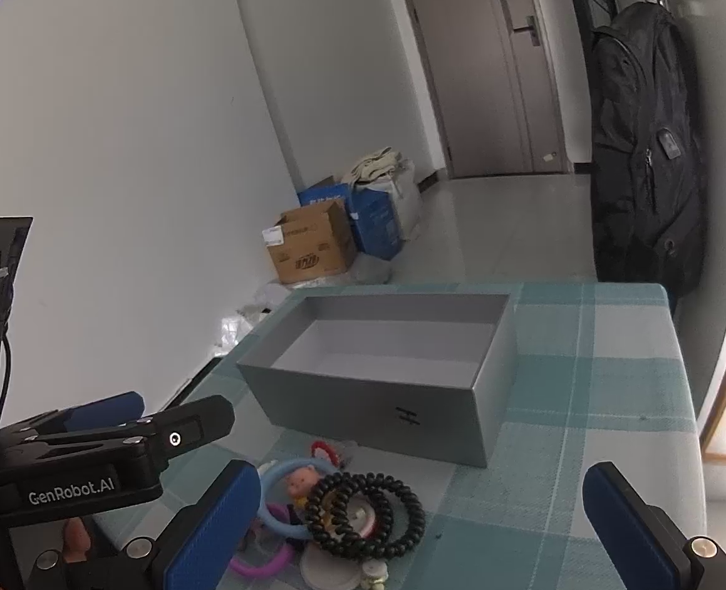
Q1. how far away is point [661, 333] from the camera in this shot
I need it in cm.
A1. 23.9 centimetres.

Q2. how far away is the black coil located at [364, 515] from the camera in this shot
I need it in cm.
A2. 19.2 centimetres.

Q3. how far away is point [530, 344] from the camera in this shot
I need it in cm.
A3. 28.6 centimetres.

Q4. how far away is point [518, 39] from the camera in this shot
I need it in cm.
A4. 188.7 centimetres.

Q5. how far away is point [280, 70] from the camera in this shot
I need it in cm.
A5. 142.1 centimetres.

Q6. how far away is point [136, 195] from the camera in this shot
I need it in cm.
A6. 98.5 centimetres.

